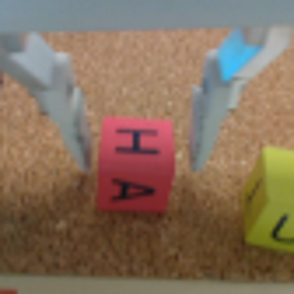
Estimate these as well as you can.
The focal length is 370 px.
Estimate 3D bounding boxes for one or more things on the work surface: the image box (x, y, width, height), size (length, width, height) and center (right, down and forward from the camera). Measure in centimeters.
- red letter block: [98, 116, 77, 98]; [3.5, 3.3, 3.7]; [-0.7, 1.1, 19.0] cm

